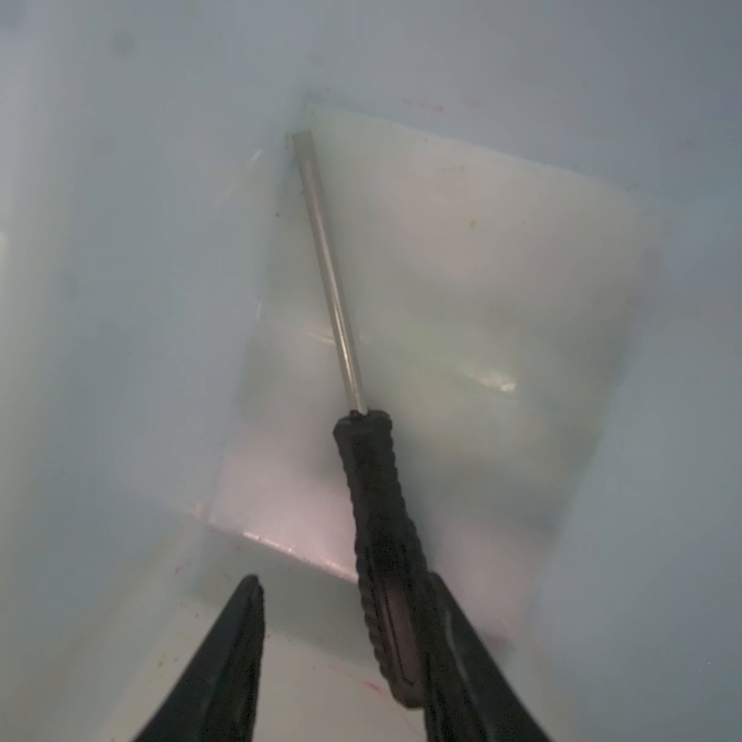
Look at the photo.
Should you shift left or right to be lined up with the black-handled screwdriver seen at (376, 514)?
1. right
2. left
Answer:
1. right
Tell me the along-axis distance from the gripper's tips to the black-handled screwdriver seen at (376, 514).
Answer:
18 mm.
